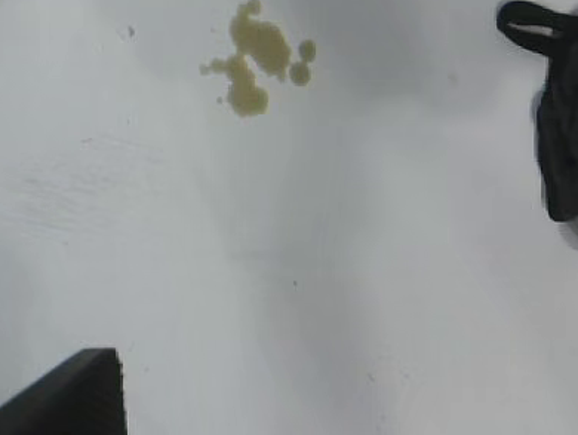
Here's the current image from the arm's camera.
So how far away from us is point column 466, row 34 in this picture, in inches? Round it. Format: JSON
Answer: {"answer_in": 12}
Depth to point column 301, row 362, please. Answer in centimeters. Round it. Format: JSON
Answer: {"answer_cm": 38}
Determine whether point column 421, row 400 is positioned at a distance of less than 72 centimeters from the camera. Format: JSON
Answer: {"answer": true}
